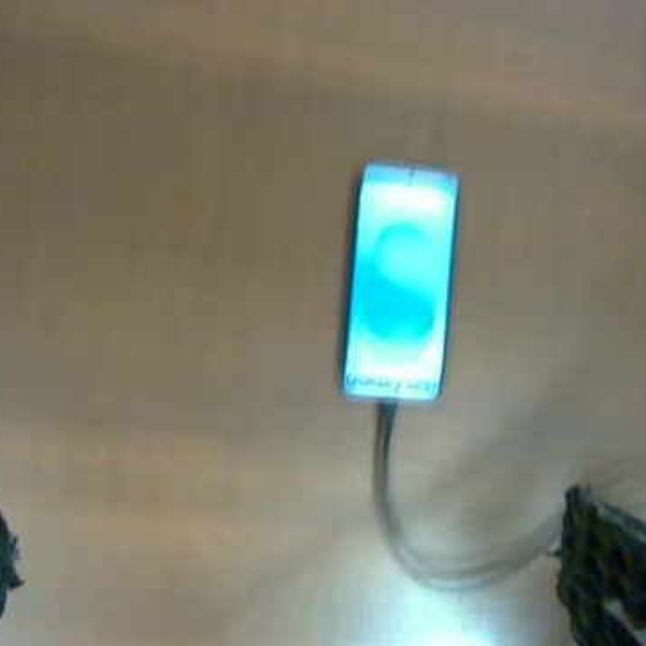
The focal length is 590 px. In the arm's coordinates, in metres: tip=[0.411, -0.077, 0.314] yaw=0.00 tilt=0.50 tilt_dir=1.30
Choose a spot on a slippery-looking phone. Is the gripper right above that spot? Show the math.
Slippery-looking phone: pixel (406, 203)
Spot straight below the gripper: (223, 381)
Error right in the picture ≈ 0.131 m
Error up in the picture ≈ 0.131 m
Picture right, in the arm's axes = (cos(yaw), sin(yaw)) = (cos(0.00), sin(0.00)) = (1.000, 0.000)
Picture up, in the arm's axes = (-sin(yaw), cos(yaw)) = (0.000, 1.000)
Move = error right × picture right + error up × picture up = 0.131 × (1.000, 0.000) + 0.131 × (0.000, 1.000) = (0.131, 0.131) m
Target = tip + move = (0.411, -0.077) + (0.131, 0.131) = (0.542, 0.054) m
Distance to move = √(0.131² + 0.131²) = 0.185 m
Lined up (within 0.02 m)? 0.185 ≥ 0.02, so no
